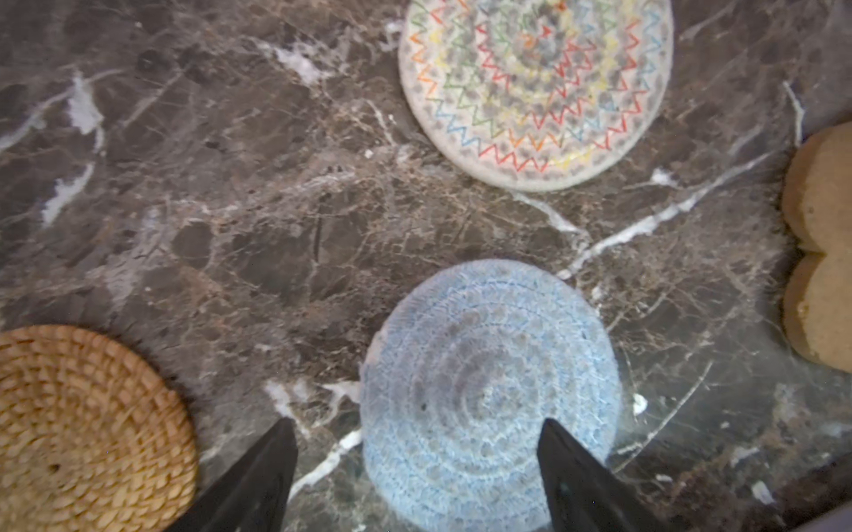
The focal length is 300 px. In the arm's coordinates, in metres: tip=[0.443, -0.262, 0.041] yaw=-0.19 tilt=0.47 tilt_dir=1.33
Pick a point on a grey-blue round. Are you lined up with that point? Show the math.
Grey-blue round: at (489, 355)
Where the gripper would land: (410, 402)
Offset right in the picture ≈ 0.031 m
Offset up in the picture ≈ 0.017 m
Picture right, in the arm's axes = (cos(yaw), sin(yaw)) = (cos(-0.19), sin(-0.19)) = (0.982, -0.189)
Picture up, in the arm's axes = (-sin(yaw), cos(yaw)) = (0.189, 0.982)
Move = offset right * picture right + offset up * picture up = 0.031 * (0.982, -0.189) + 0.017 * (0.189, 0.982) = (0.034, 0.011) m
Target = tip + move = (0.443, -0.262) + (0.034, 0.011) = (0.477, -0.251) m
Length of the move = sqrt(0.034^2 + 0.011^2) = 0.036 m
Lined up (within 0.02 m)? 0.036 >= 0.02, so no
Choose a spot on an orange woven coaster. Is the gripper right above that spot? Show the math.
Orange woven coaster: at (99, 462)
Where the gripper would land: (410, 402)
Offset right in the picture ≈ -0.121 m
Offset up in the picture ≈ -0.021 m
Picture right, in the arm's axes = (cos(yaw), sin(yaw)) = (cos(-0.19), sin(-0.19)) = (0.982, -0.189)
Picture up, in the arm's axes = (-sin(yaw), cos(yaw)) = (0.189, 0.982)
Move = offset right * picture right + offset up * picture up = -0.121 * (0.982, -0.189) + (-0.021) * (0.189, 0.982) = (-0.123, 0.002) m
Target = tip + move = (0.443, -0.262) + (-0.123, 0.002) = (0.320, -0.260) m
Length of the move = sqrt((-0.123)^2 + 0.002^2) = 0.123 m
Lined up (within 0.02 m)? 0.123 >= 0.02, so no
